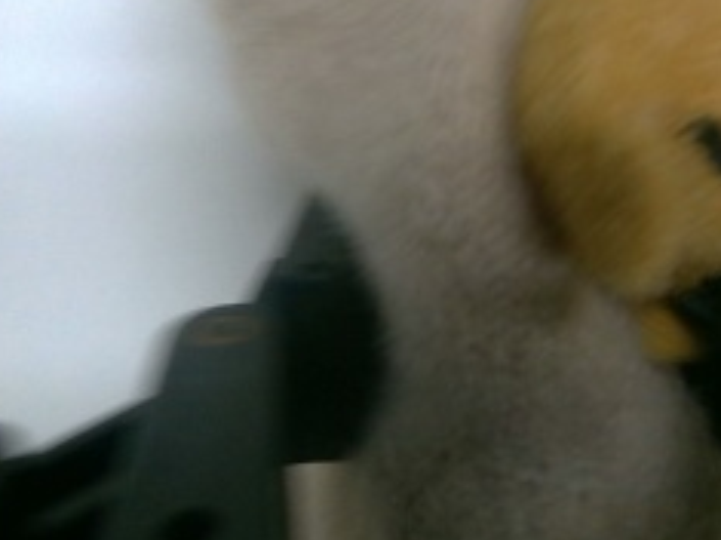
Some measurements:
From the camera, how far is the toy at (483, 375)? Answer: Approx. 7.7 centimetres
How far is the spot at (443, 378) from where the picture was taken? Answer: Approx. 7.9 centimetres
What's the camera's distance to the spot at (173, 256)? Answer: Approx. 11.9 centimetres
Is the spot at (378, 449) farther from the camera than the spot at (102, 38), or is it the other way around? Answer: The spot at (102, 38)
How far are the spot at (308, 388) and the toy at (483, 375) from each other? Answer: Approx. 2.1 centimetres
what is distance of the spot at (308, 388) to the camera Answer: Approx. 8.1 centimetres
